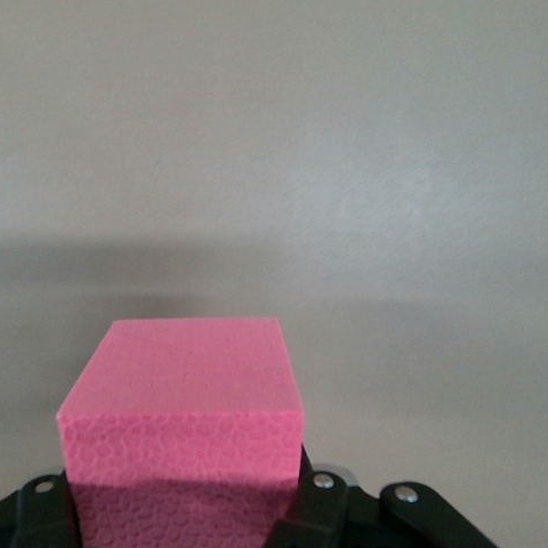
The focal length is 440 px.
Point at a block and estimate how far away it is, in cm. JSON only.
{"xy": [180, 419], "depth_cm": 10.7}
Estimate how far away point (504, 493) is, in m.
0.308
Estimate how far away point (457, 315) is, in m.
0.296
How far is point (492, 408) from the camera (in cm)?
30.2
